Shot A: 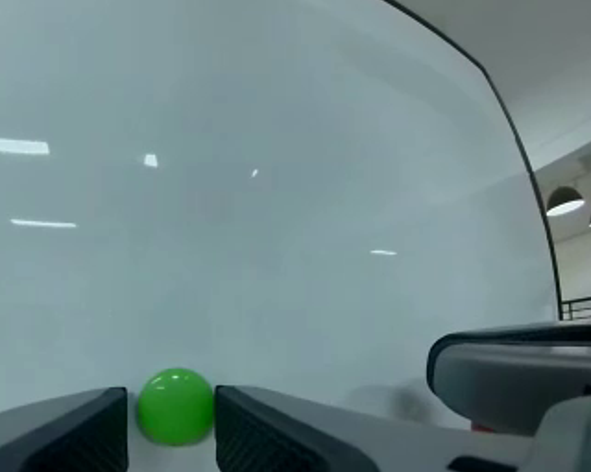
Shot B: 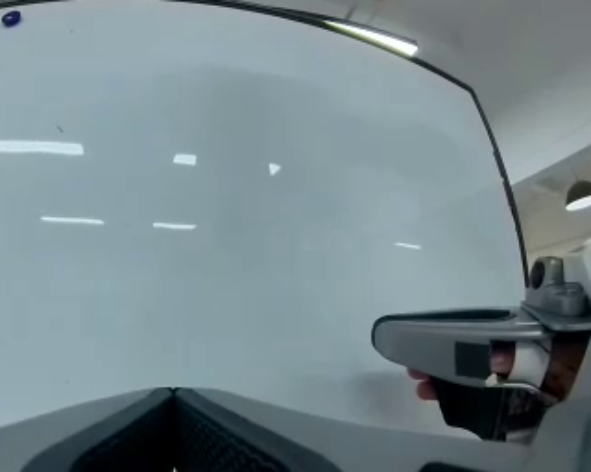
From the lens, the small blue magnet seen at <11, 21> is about 19 cm away.
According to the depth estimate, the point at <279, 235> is 28 cm from the camera.
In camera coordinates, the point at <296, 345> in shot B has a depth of 26 cm.
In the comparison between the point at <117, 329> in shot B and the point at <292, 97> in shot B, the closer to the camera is the point at <117, 329> in shot B.
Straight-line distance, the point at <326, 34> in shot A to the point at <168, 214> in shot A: 22 cm.
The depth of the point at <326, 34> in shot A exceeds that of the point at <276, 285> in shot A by 9 cm.
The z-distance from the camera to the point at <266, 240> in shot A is 13 cm.
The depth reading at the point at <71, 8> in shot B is 24 cm.
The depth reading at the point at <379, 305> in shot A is 16 cm.
